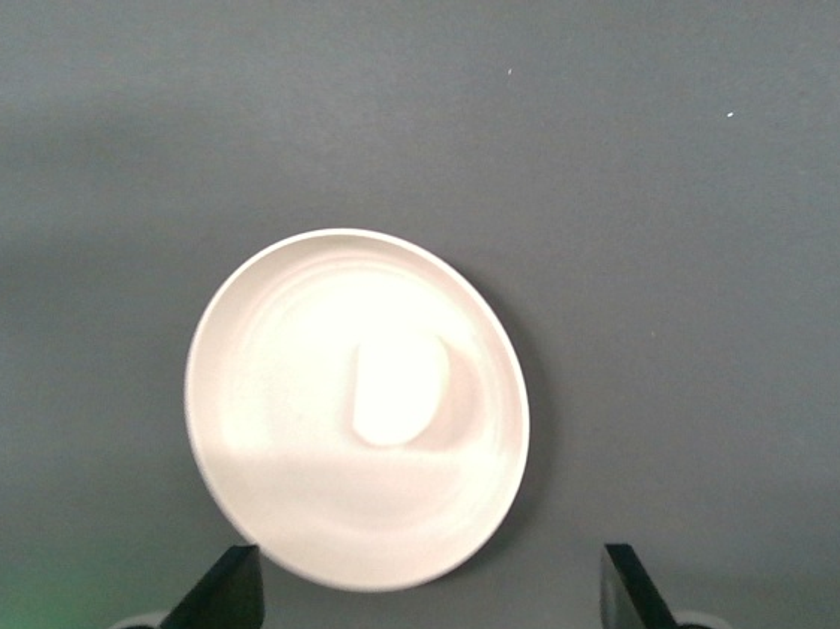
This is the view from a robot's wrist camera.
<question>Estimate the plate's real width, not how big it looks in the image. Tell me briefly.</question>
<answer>Around 19.4 centimeters across.</answer>
